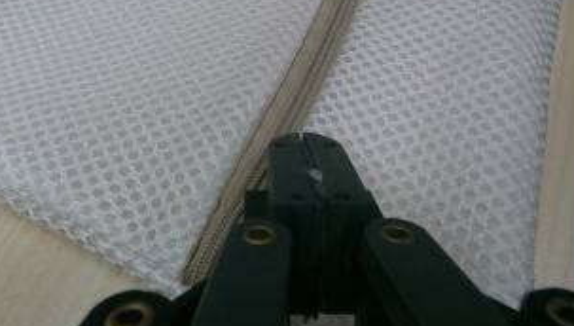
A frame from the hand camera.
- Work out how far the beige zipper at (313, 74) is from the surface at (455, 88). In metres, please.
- Somewhere around 0.040 m.
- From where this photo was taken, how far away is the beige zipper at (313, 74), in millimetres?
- 123 mm from the camera.
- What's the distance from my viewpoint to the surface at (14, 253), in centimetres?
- Its depth is about 10.8 cm.
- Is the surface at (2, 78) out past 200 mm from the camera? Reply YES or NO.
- NO.
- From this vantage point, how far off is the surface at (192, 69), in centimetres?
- Depth: 12.8 cm.
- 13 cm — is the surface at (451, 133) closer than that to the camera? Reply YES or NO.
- YES.
